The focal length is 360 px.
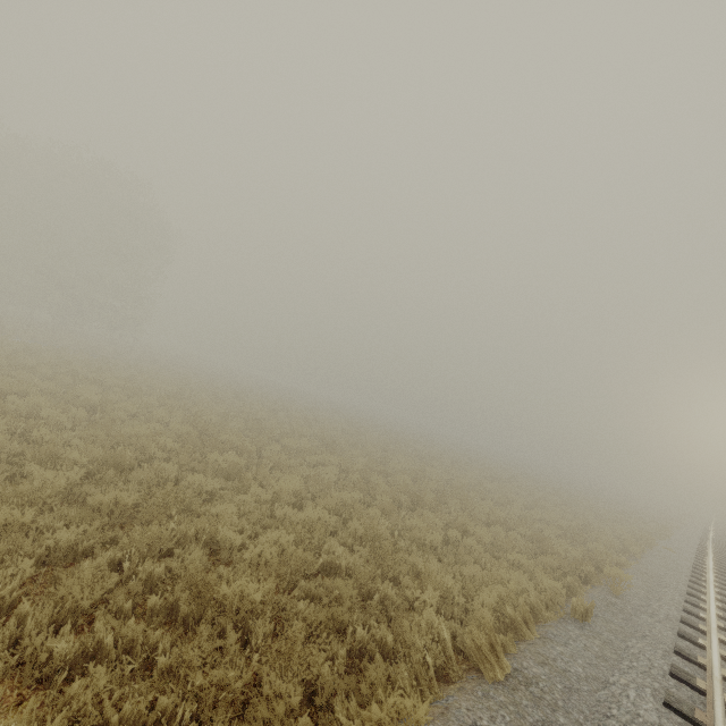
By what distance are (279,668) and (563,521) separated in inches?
651

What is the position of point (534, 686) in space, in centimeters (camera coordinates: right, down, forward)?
(205, 386, 432)

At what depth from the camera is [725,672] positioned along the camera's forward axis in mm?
5742

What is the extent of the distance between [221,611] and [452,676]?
2906mm

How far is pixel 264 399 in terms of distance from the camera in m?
28.0

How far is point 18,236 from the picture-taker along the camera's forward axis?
3244cm

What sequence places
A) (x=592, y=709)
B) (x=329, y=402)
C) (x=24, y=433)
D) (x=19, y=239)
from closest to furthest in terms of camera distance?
(x=592, y=709) < (x=24, y=433) < (x=19, y=239) < (x=329, y=402)

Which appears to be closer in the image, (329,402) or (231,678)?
(231,678)

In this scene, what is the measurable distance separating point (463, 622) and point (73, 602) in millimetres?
5198

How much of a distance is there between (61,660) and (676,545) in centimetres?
2590

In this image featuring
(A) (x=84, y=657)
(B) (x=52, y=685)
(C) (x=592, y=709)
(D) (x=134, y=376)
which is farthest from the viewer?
(D) (x=134, y=376)

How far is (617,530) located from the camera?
1709cm

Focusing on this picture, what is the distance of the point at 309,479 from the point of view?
11.4 meters

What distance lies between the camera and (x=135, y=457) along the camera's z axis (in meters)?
8.30

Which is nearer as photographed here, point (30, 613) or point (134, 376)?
point (30, 613)

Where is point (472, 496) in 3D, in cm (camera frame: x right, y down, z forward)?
(472, 575, 1566)

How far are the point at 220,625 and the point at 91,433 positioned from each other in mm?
6495

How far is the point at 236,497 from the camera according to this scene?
8.00 metres

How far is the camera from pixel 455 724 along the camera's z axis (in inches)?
136

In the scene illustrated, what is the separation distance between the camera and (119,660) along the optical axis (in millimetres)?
3531

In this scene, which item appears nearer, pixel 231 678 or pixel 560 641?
pixel 231 678

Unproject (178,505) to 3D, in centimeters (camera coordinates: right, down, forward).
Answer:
(-320, 247, 631)
